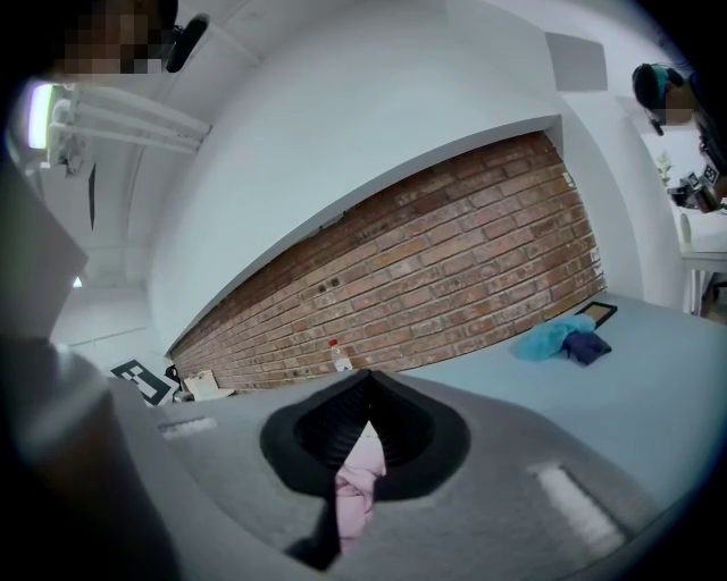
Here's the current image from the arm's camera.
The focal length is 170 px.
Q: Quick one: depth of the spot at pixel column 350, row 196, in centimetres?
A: 52.0 cm
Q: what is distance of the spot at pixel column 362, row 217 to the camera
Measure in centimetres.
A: 63.1 cm
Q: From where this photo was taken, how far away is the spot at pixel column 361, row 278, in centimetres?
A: 66.2 cm
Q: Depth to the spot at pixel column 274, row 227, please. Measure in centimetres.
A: 61.0 cm
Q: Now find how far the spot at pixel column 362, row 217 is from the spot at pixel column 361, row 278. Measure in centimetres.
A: 23.8 cm
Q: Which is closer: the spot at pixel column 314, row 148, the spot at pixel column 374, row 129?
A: the spot at pixel column 374, row 129
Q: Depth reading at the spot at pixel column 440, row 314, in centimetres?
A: 58.1 cm
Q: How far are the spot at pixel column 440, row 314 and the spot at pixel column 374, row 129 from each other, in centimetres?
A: 67.3 cm
